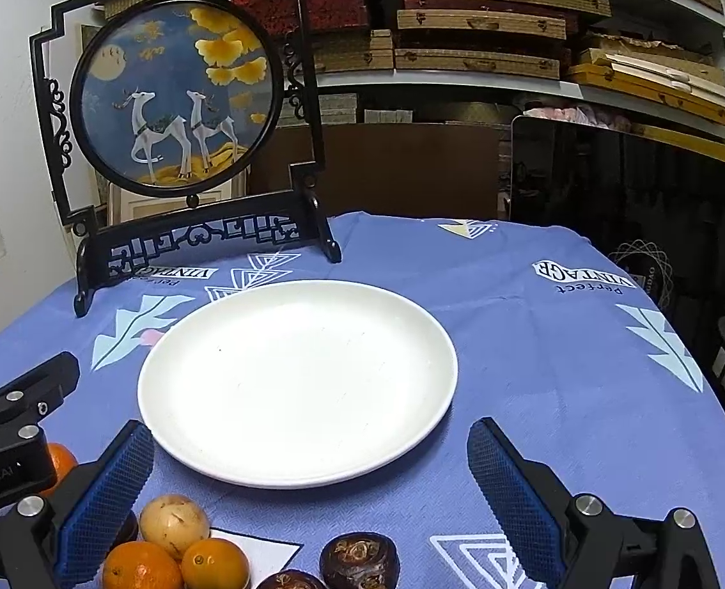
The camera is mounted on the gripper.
Judging by depth only, is point (484, 142) nearer to the viewer than point (477, 342)?
A: No B: Yes
A
Camera-to-point (306, 499) range?
A: 22.1 cm B: 41.9 cm
A
How much distance separates the camera from point (486, 4)?
A: 191.6 cm B: 96.0 cm
B
How long would a straight line from point (486, 4) to point (477, 342) be?
A: 334.6 cm B: 117.7 cm C: 198.5 cm D: 564.2 cm
B
What distance separates point (545, 272) from the camera?
A: 32.0 cm B: 47.0 cm C: 69.0 cm
B
how far away is point (545, 222) from the camera in this shot
A: 25.3 cm B: 52.4 cm C: 108.5 cm
C
Q: distance between point (484, 142) and point (545, 222)?
A: 65.1 cm B: 30.0 cm C: 141.2 cm D: 306.2 cm
B
